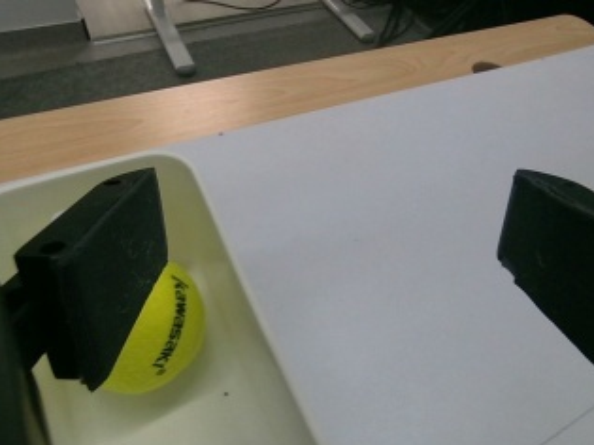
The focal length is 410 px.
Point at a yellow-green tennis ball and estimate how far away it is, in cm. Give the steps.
Position in the image: (166, 334)
Edges: (138, 392), (193, 283)
Size in pixels = sqrt((193 - 138)**2 + (392 - 283)**2) = 122 px
True size ~ 5.7 cm
Distance = focal length * true size / size in pixels = 410 * 5.7 / 122 = 19.2 cm
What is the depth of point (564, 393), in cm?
24.6
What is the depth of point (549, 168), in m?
0.370
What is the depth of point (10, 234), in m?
0.191
